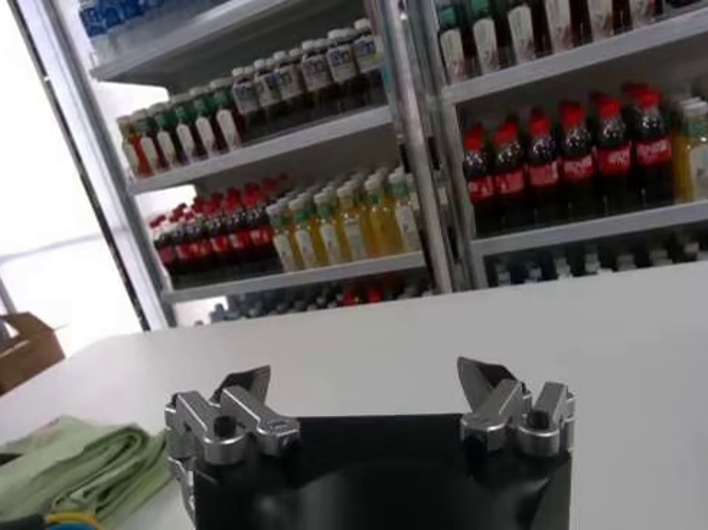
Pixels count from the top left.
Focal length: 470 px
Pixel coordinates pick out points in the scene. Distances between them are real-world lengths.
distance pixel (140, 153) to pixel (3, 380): 163 cm
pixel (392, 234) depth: 117 cm
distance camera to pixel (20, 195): 239 cm
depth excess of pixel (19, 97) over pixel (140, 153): 87 cm
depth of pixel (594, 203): 101 cm
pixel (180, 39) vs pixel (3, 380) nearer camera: pixel (180, 39)
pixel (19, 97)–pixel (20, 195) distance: 49 cm
